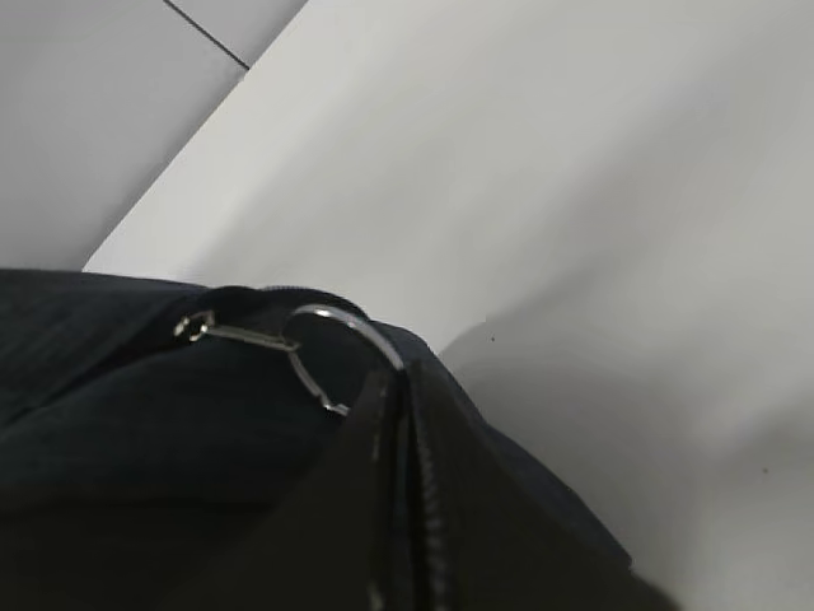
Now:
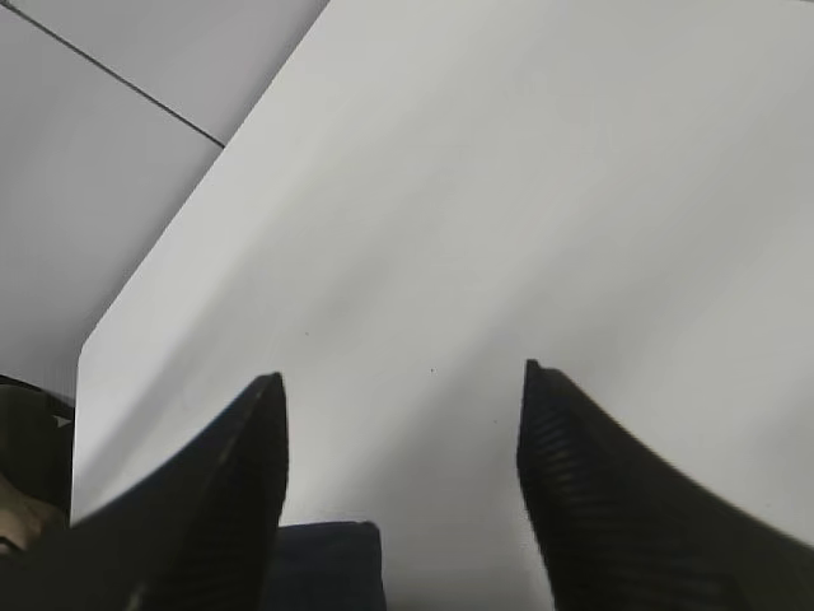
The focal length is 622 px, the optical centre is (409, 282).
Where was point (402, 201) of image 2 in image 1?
[462, 140]
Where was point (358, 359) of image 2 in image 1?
[400, 315]
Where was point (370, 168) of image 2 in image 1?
[423, 101]
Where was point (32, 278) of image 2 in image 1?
[30, 193]
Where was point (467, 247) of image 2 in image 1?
[545, 197]
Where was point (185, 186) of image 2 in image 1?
[202, 109]
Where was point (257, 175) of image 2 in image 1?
[285, 102]
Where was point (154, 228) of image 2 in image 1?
[165, 152]
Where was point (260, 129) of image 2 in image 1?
[290, 52]
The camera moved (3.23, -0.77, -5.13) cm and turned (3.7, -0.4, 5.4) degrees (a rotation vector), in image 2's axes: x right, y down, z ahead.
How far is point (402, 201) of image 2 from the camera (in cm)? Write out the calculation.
Match in image 1: (462, 140)
Lens distortion: small
Corrected for the turn = (462, 140) rotated by (-3.7, 0.4, -5.4) degrees = (454, 177)
Shift in x = 454 - 402 = 52 px
Pixels from centre = 454 - 409 = 45 px
Depth = (focal length * move right - pixels from centre * move ahead) / shift = (622 * 3.23 - 45 * (-5.13)) / 52 = (2009.06 - (-230.85)) / 52 = 2239.91 / 52 = 43.1 cm
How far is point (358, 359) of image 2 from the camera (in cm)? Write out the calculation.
Match in image 1: (400, 315)
Lens distortion: small
Corrected for the turn = (400, 315) rotated by (-3.7, 0.4, -5.4) degrees = (409, 356)
Shift in x = 409 - 358 = 51 px
Pixels from centre = 409 - 409 = 0 px
Depth = (focal length * move right - pixels from centre * move ahead) / shift = (622 * 3.23 - 0 * (-5.13)) / 51 = (2009.06 - 0) / 51 = 2009.06 / 51 = 39.4 cm
